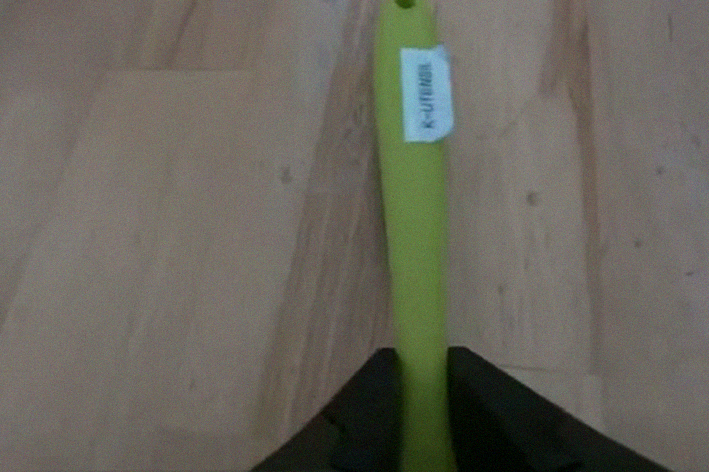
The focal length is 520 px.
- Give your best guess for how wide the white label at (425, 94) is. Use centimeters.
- 1.1 cm
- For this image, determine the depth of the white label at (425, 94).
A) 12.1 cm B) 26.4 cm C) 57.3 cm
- A) 12.1 cm
